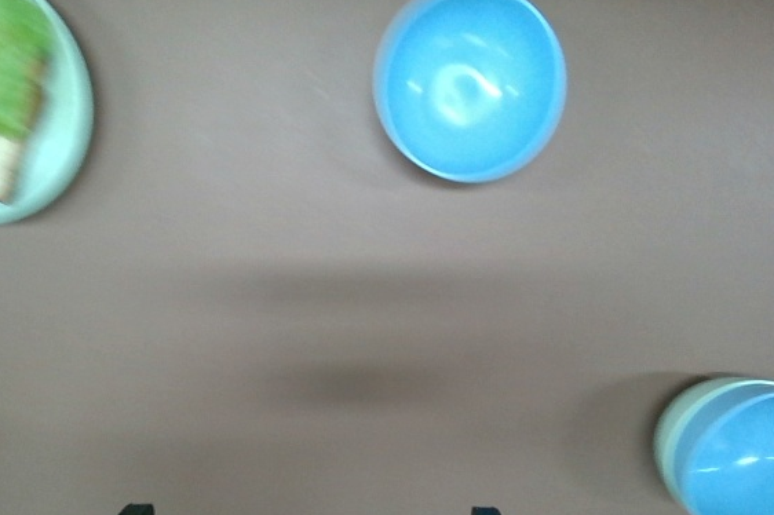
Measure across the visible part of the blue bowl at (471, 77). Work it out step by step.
True size ~ 14.0 cm
Opposite edges: (373, 81), (565, 81)
Size in the image = 565 - 373 = 192 px
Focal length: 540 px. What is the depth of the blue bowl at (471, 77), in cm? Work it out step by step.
Depth = focal length * true size / size in the image = 540 * 14.0 / 192 = 39.4 cm
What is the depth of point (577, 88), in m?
0.433
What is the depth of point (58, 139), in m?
0.433
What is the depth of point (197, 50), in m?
0.426
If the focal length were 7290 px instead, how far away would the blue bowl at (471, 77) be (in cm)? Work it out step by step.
Depth = focal length * true size / size in the image = 7290 * 14.0 / 192 = 531.6 cm
